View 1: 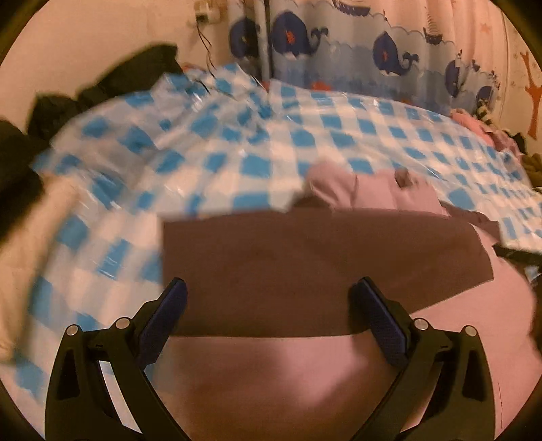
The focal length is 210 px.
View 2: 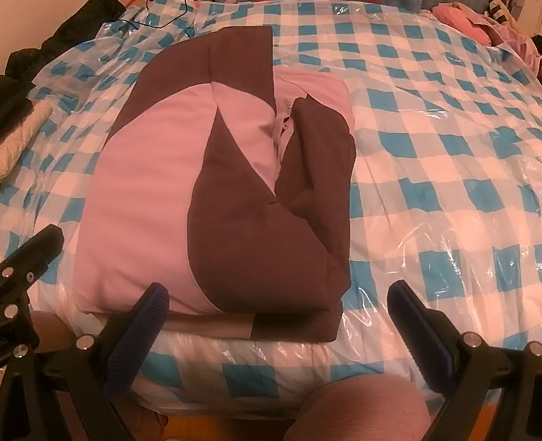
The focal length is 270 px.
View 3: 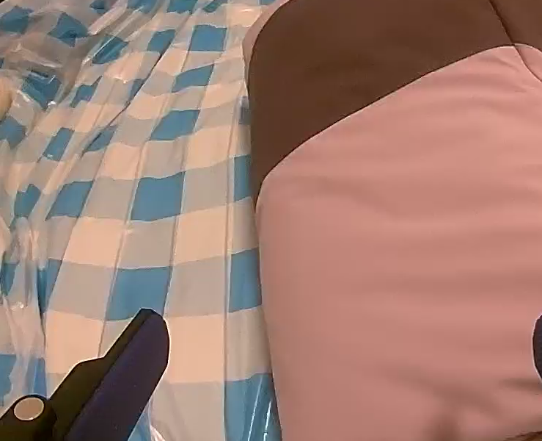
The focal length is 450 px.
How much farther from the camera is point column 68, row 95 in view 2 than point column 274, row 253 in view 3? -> 27.9 centimeters
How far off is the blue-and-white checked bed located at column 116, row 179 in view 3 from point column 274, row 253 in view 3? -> about 29.7 centimeters
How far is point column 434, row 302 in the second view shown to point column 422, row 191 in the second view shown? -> about 15.1 centimeters
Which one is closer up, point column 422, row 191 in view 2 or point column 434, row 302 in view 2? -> point column 434, row 302 in view 2
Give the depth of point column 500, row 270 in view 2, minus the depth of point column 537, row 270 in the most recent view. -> 6.8 centimeters
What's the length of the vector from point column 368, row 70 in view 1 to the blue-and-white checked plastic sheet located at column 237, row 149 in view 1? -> about 76.7 centimeters
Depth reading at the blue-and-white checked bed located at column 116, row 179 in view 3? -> about 48.1 centimeters
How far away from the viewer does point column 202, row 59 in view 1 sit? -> about 70.0 centimeters
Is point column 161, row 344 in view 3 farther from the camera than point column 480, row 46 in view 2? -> no
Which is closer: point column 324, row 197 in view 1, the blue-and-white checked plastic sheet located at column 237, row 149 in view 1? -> point column 324, row 197 in view 1
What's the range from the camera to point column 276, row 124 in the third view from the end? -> about 49.4 centimeters
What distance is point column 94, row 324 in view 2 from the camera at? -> about 27.4 centimeters
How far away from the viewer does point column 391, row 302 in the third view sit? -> about 18.8 centimeters
